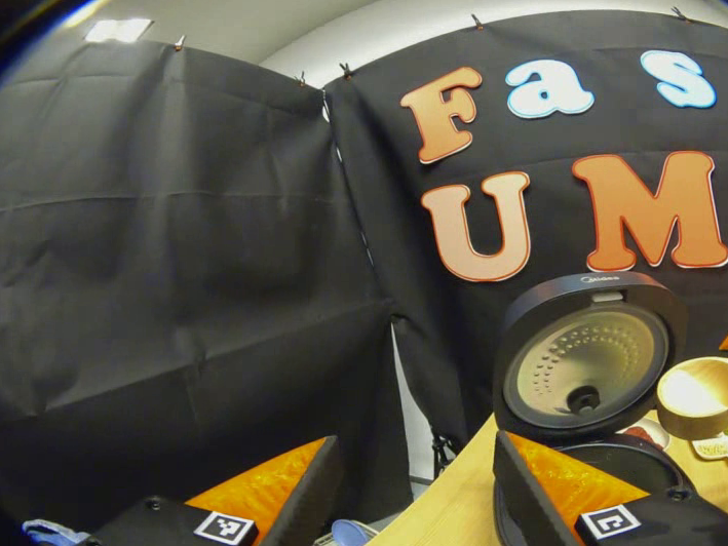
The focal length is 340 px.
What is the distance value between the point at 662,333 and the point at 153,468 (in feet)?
2.793

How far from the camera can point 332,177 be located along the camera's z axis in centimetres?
108.9

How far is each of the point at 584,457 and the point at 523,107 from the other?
36.02 inches

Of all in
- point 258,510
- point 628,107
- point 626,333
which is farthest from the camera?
point 628,107

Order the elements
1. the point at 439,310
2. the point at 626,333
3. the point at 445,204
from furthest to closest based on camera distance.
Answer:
1. the point at 439,310
2. the point at 445,204
3. the point at 626,333

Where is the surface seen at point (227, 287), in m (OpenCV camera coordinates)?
(-0.301, 0.031, 0.679)

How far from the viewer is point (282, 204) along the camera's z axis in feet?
2.851

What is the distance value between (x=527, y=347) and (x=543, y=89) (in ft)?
2.672

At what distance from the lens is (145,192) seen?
55.4 cm

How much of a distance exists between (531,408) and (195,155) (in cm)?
86.4

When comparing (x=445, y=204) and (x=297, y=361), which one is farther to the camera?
(x=445, y=204)

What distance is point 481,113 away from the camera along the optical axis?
31.78 inches

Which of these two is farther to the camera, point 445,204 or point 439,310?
point 439,310

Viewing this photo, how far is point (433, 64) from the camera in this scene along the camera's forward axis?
88.6 cm

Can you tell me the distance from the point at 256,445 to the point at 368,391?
481 mm

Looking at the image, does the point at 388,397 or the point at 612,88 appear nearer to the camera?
the point at 612,88

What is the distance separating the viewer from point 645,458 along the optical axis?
22.6 centimetres

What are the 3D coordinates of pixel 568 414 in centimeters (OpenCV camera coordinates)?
(26.0, 20.3, 32.6)

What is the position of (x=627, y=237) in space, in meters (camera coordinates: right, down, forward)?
(0.598, -0.113, 0.576)

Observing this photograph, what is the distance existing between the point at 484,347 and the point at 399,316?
325 millimetres

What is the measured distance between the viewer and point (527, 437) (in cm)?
34.6

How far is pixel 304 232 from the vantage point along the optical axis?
91.4 centimetres

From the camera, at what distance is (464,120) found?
844 mm
